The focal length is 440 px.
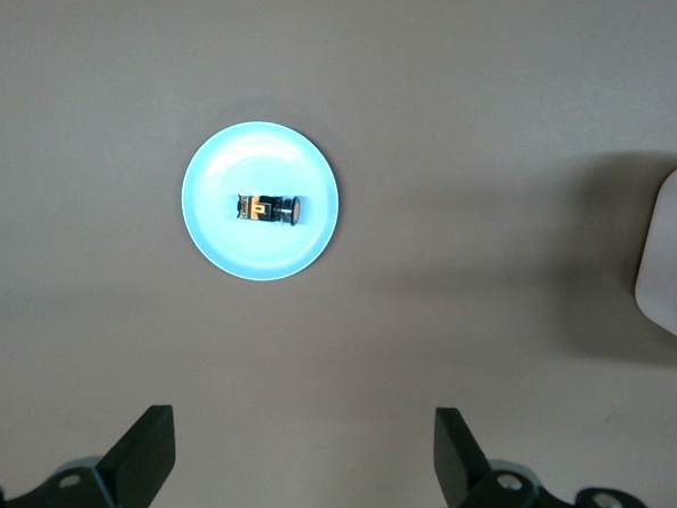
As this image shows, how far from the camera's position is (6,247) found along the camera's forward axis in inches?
21.97

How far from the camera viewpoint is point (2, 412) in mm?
605

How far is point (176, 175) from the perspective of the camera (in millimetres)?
535

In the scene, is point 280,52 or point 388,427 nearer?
point 280,52

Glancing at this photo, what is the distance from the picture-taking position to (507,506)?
9.5cm

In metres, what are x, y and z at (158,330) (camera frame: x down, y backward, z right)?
(0.100, -0.575, -0.237)

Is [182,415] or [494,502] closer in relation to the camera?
[494,502]

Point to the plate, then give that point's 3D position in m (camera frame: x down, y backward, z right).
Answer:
[220, 243], at (-0.013, -0.545, -0.146)

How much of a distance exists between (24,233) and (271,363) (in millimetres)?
355

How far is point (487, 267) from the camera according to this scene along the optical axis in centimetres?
54.8

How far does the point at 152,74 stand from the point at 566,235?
0.526 meters

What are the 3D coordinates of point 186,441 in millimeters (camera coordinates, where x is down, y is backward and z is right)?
(261, -606, -211)

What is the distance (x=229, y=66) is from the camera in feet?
1.674

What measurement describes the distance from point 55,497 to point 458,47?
53.3 cm

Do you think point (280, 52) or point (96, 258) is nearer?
point (280, 52)

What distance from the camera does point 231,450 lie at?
23.89 inches

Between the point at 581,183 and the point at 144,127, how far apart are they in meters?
0.522

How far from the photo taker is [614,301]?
552 millimetres
